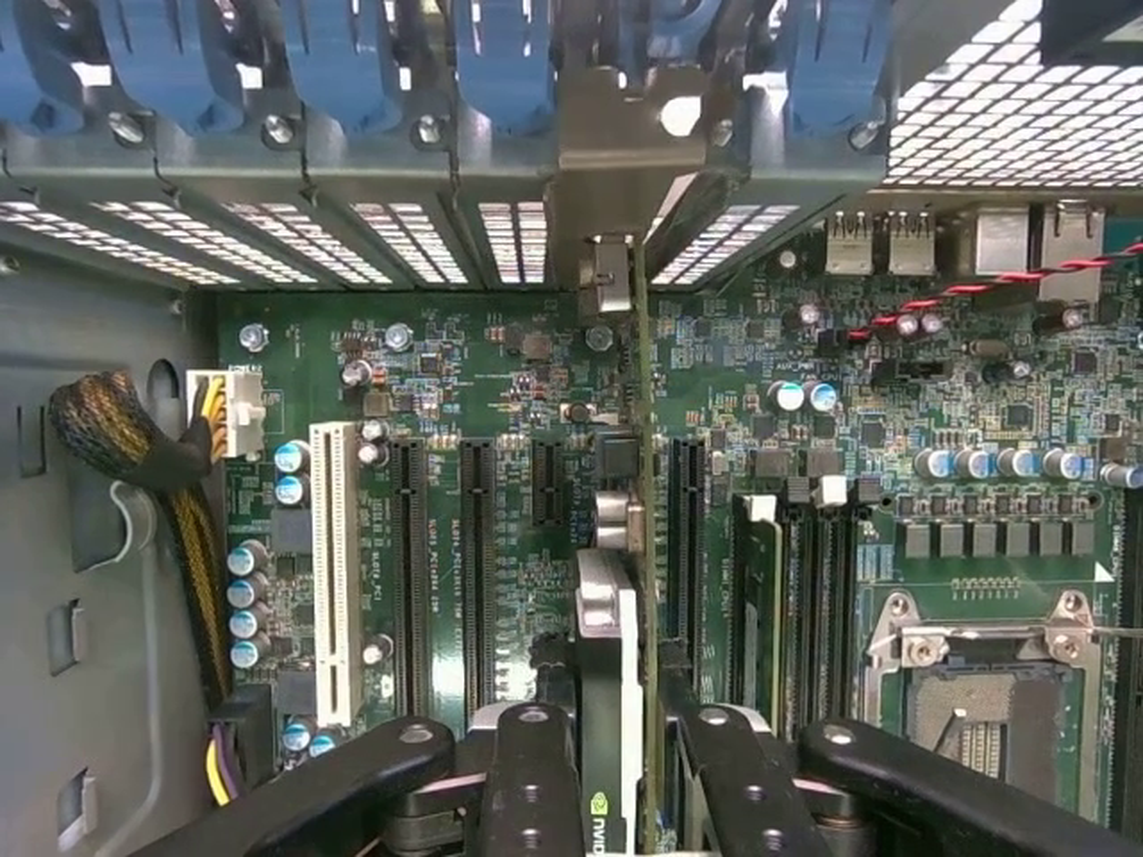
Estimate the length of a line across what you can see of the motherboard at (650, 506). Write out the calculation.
True size ~ 27.5 cm
Endpoints: (225, 479), (1122, 537)
Size in the image = sqrt((1122 - 225)**2 + (537 - 479)**2) = 899 px
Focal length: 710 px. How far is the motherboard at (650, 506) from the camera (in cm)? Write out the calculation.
Depth = focal length * true size / size in the image = 710 * 27.5 / 899 = 21.7 cm
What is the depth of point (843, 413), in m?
0.21
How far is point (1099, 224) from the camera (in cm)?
18.3
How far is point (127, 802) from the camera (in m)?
0.17
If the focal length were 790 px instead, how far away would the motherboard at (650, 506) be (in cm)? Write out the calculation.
Depth = focal length * true size / size in the image = 790 * 27.5 / 899 = 24.2 cm
